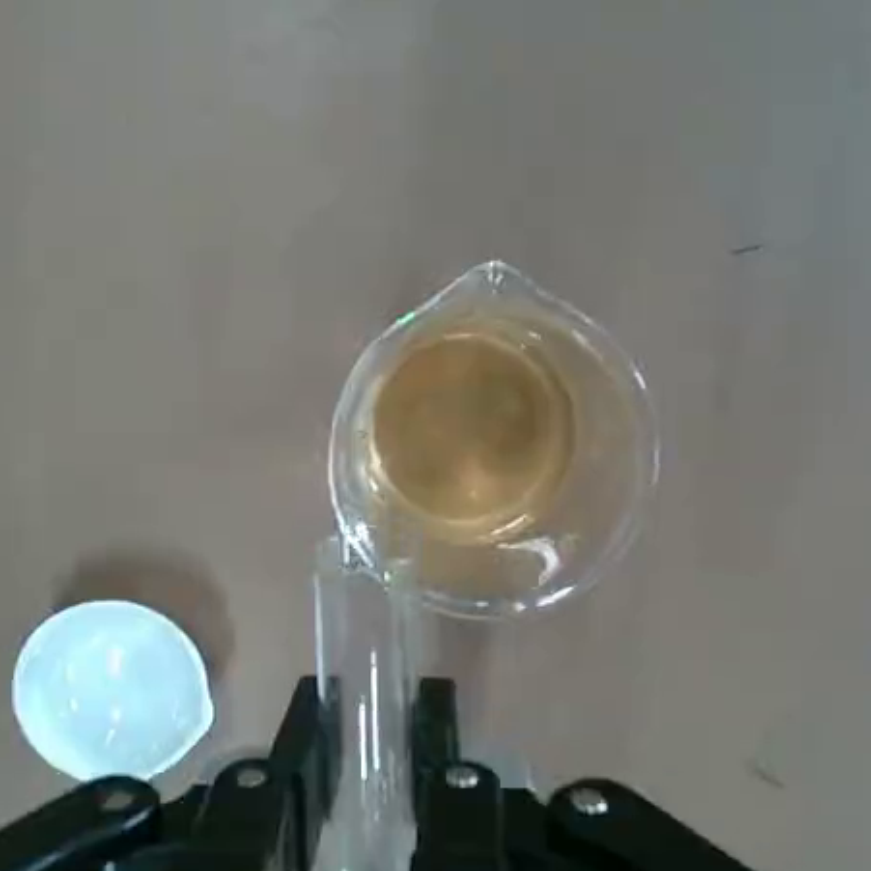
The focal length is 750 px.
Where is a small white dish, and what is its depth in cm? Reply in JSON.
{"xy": [112, 700], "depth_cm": 26.1}
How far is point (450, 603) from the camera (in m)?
0.267
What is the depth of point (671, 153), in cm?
26.0
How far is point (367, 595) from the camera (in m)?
0.178
